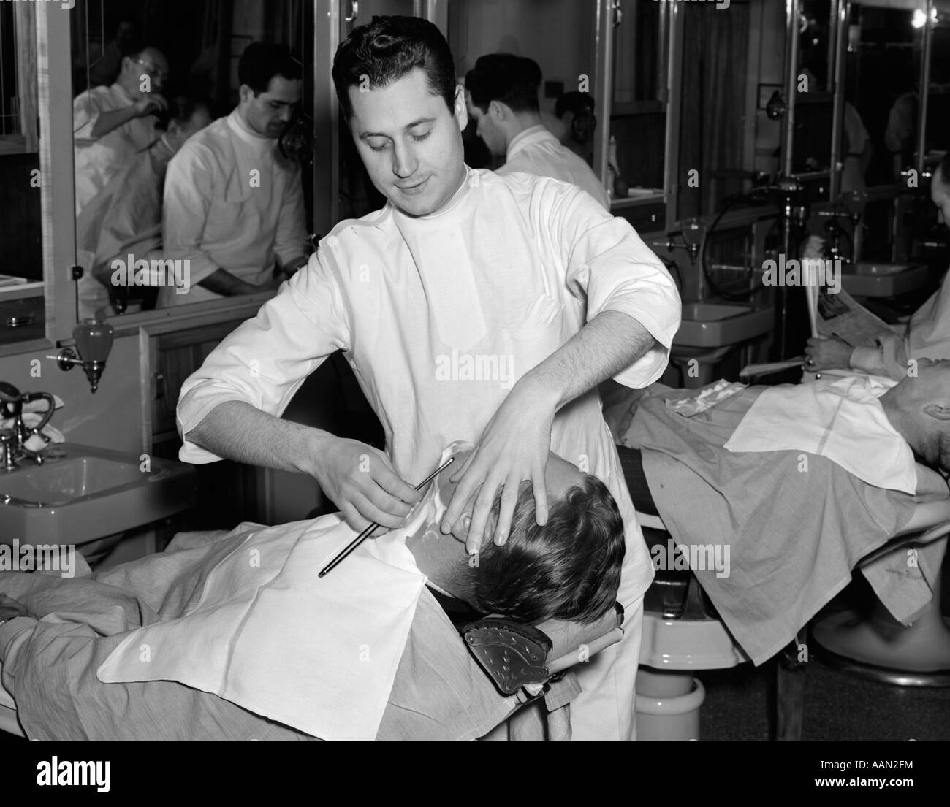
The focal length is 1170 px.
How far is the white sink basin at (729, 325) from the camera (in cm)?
438.7
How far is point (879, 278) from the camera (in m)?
5.441
